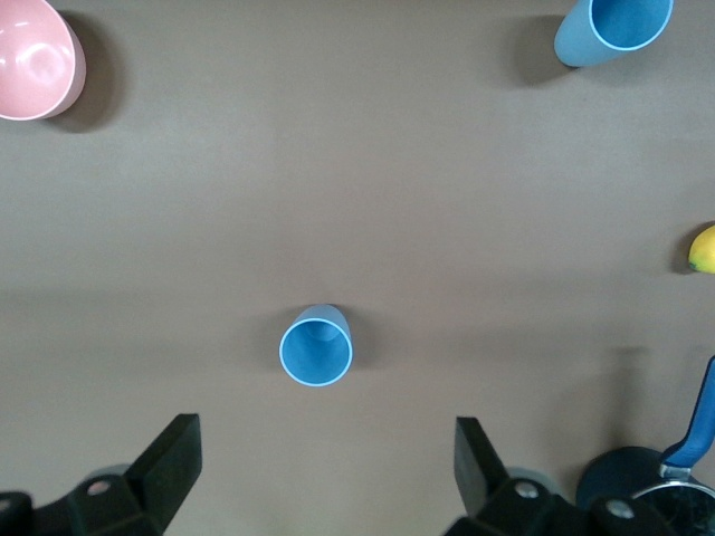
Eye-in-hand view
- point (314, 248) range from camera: 21.7 inches
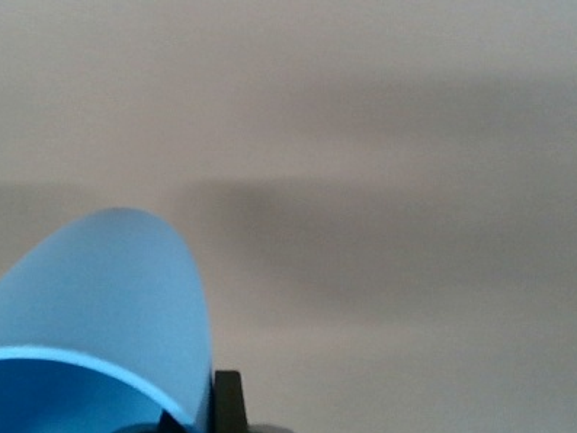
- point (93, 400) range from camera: 7.4 inches
